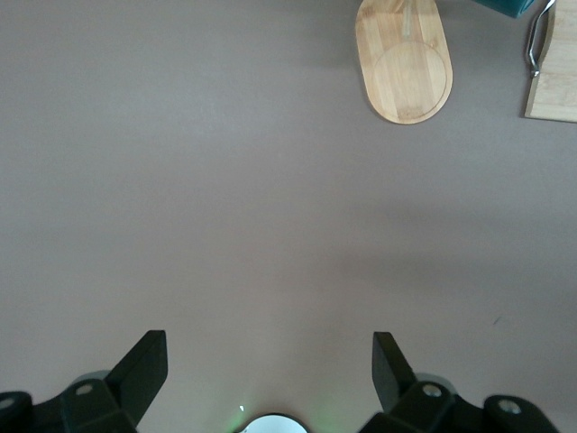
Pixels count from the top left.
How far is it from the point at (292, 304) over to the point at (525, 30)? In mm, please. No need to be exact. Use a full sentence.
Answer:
The 3D distance between the point at (292, 304) and the point at (525, 30) comes to 595 mm.
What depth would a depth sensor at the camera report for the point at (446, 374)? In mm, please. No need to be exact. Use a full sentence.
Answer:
From the lens, the point at (446, 374) is about 666 mm away.
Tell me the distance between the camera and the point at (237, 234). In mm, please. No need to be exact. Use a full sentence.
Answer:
The point at (237, 234) has a depth from the camera of 636 mm.
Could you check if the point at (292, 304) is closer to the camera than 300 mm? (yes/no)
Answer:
No
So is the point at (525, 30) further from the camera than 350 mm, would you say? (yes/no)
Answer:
Yes
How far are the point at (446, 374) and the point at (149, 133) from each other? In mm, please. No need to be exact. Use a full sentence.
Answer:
The Euclidean distance from the point at (446, 374) to the point at (149, 133) measures 709 mm.
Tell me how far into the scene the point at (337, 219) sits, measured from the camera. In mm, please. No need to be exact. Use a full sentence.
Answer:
The point at (337, 219) has a depth from the camera of 620 mm.
